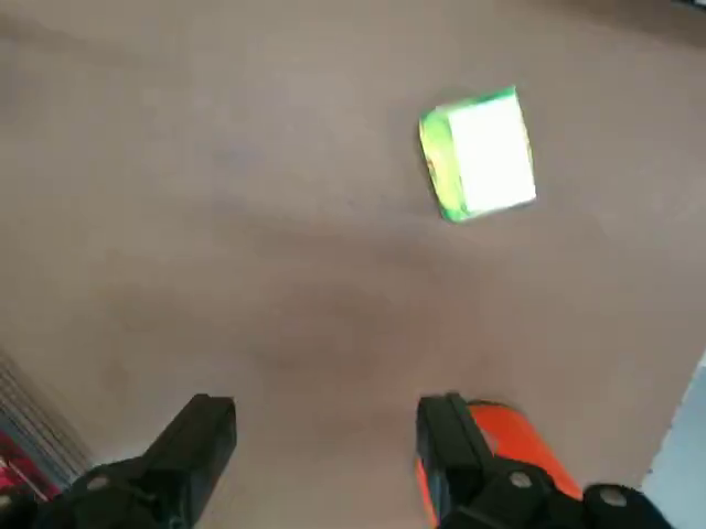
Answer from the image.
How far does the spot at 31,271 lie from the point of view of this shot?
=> The spot at 31,271 sits about 525 mm away.
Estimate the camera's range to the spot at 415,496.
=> 632 mm from the camera.
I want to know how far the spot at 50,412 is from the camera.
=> 568 mm.
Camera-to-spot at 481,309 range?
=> The depth is 574 mm.
